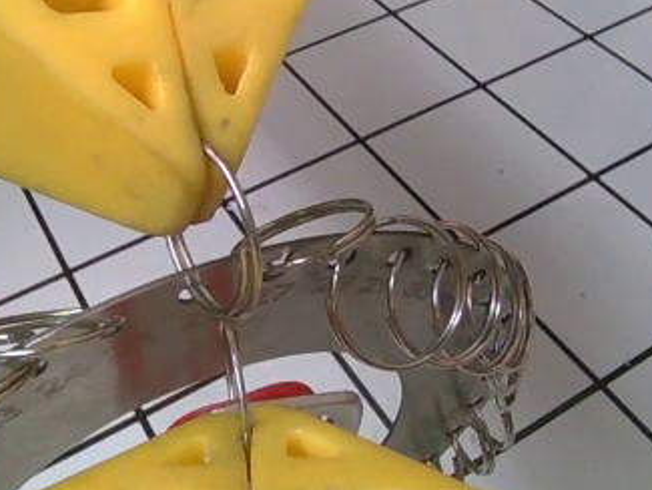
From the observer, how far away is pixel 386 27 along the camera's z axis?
0.59m

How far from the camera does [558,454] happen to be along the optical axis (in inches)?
15.27

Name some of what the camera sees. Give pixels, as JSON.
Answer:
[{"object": "keys", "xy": [283, 394]}]

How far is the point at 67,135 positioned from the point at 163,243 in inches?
14.46

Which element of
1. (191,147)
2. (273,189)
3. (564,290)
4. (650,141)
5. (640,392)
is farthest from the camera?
(650,141)

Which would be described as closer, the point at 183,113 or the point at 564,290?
the point at 183,113

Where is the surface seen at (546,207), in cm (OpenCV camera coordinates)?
(12.7, -2.3, 48.1)

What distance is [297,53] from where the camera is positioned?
1.854ft

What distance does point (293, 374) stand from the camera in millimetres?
406

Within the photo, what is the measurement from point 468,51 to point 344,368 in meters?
0.27

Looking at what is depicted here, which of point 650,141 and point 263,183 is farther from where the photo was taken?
point 650,141

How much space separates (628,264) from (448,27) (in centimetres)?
22.7

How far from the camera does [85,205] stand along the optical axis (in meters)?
0.10

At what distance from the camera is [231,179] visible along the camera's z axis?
0.305 feet

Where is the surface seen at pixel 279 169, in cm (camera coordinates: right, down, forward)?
(-2.9, -4.7, 49.3)

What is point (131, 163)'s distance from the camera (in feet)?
0.29

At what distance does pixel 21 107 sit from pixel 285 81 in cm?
46.7

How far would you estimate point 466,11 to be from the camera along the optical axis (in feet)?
1.97
